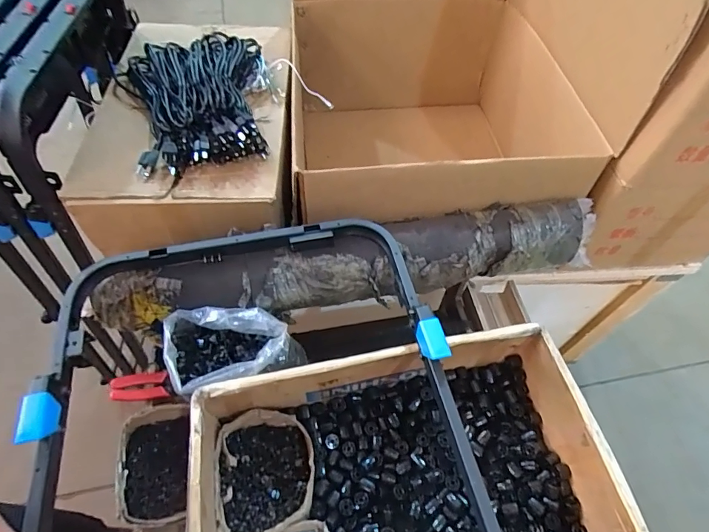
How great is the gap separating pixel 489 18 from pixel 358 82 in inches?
13.84

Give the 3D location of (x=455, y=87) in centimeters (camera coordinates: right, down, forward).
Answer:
(27.3, -47.9, 115.5)

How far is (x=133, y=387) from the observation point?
0.752m

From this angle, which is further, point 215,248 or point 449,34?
point 449,34

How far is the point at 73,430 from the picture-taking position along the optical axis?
131.1 cm

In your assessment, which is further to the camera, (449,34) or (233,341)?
(449,34)

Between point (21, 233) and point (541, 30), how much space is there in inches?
45.54

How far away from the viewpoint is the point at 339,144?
48.55 inches

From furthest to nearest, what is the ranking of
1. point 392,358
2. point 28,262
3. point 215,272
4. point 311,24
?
point 311,24
point 28,262
point 215,272
point 392,358

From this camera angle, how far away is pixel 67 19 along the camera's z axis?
72.5 cm

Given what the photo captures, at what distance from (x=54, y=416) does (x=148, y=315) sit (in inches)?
8.39

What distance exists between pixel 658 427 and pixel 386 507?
4.021 feet

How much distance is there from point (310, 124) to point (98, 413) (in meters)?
1.104

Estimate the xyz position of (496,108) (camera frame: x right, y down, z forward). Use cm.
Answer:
(38.5, -42.6, 116.2)

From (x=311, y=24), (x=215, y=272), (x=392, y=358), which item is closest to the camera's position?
(x=392, y=358)

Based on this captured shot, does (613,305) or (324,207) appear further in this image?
(613,305)

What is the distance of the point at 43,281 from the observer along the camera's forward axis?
2.915 ft

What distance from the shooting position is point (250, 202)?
69.5 cm

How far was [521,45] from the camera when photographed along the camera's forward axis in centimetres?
104.2

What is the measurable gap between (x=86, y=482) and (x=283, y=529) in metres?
1.049

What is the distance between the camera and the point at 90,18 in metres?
0.938

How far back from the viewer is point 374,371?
645 millimetres

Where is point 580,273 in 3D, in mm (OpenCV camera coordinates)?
(492, 15, 934)
